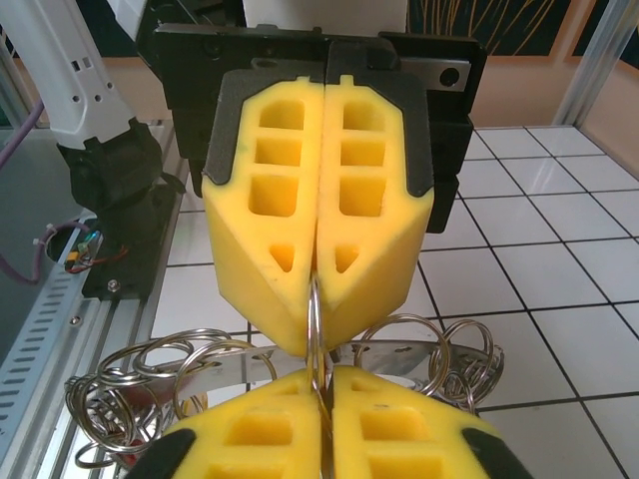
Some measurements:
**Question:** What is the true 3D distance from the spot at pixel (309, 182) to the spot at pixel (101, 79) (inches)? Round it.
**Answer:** approx. 14 in

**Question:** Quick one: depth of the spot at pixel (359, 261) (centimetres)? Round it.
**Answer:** approx. 8 cm

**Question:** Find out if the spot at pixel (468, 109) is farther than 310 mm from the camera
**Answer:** no

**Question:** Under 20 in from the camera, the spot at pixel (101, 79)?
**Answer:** yes

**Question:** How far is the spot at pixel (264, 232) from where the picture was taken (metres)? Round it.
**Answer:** approx. 0.08 m

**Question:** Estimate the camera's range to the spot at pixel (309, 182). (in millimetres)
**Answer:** approx. 85 mm

